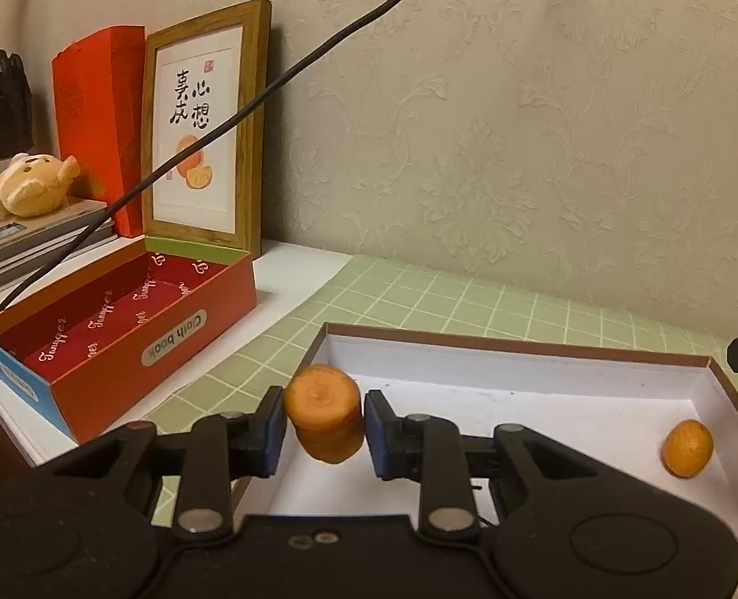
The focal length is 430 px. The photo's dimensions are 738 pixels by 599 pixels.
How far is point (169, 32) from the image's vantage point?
0.513 m

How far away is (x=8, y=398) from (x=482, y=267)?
0.539 meters

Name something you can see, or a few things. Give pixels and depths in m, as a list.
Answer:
- shallow white box (538, 362): 0.304 m
- small orange fruit (325, 413): 0.144 m

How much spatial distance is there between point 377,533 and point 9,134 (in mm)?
1185

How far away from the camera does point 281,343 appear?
378 mm

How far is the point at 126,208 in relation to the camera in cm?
62.6

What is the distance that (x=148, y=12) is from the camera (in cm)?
55.4

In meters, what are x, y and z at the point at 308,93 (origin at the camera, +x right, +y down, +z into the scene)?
(-0.075, -0.270, 0.510)

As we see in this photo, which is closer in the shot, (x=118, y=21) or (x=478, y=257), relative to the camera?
(x=478, y=257)

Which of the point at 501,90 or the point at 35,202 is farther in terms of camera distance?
the point at 35,202

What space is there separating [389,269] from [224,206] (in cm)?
24.5

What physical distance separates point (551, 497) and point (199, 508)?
61mm

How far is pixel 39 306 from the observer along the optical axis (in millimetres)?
345

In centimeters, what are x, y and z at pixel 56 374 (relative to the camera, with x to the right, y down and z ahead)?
(-29.4, 7.3, 32.0)

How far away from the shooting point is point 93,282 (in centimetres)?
41.1

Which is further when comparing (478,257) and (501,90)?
(478,257)

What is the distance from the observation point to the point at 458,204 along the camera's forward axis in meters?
0.492

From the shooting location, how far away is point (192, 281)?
460 millimetres
